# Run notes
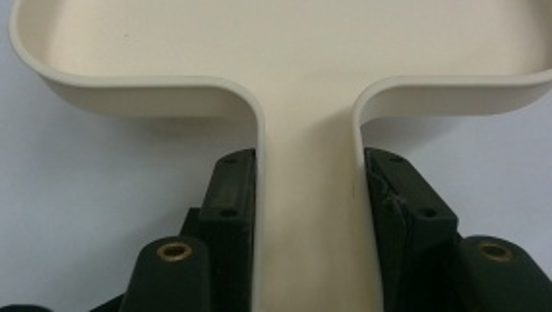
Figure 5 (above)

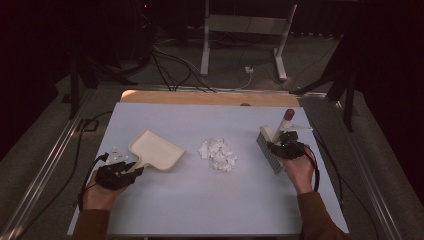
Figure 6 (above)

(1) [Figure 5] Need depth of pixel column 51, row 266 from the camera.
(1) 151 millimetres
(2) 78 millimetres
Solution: (1) 151 millimetres
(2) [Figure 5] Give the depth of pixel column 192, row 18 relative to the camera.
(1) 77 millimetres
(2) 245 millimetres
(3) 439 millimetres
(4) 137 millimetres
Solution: (4) 137 millimetres
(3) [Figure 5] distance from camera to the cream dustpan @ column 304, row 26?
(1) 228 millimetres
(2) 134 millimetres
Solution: (2) 134 millimetres
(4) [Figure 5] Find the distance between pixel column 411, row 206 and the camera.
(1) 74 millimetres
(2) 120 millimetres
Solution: (1) 74 millimetres
